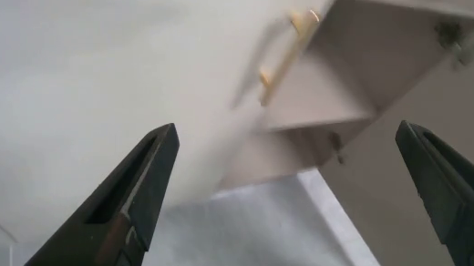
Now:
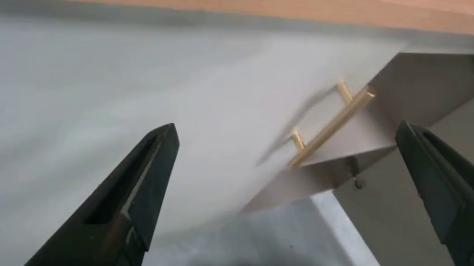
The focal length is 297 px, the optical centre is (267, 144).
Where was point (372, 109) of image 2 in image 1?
[350, 84]
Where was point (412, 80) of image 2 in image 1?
[385, 54]
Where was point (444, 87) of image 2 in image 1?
[413, 57]
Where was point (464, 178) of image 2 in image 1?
on the gripper
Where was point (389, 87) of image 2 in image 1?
[366, 63]
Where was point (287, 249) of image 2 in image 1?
[275, 224]
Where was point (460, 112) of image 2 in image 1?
[427, 78]
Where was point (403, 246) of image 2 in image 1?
[384, 216]
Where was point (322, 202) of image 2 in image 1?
[308, 181]
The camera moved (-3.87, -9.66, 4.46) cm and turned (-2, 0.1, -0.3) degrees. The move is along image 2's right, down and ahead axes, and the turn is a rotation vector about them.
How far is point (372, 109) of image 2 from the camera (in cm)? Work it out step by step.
Same point in image 1: (350, 84)
Lens distortion: small
Corrected for the turn = (350, 84) rotated by (2, -0.1, 0.3) degrees = (350, 74)
Disparity in y = 74 - 109 = -35 px
Pixels from centre = 74 - 144 = -70 px
Depth = (focal length × move down - pixels from centre × move ahead) / disparity = (297 × (-9.66) - (-70) × 4.46) / (-35) = (-2869.02 - (-312.2)) / (-35) = -2556.82 / (-35) = 73.1 cm
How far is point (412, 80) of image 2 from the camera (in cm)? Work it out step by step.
Same point in image 1: (385, 54)
Lens distortion: small
Corrected for the turn = (385, 54) rotated by (2, -0.1, 0.3) degrees = (386, 43)
Disparity in y = 43 - 80 = -37 px
Pixels from centre = 43 - 144 = -101 px
Depth = (focal length × move down - pixels from centre × move ahead) / disparity = (297 × (-9.66) - (-101) × 4.46) / (-37) = (-2869.02 - (-450.46)) / (-37) = -2418.56 / (-37) = 65.4 cm
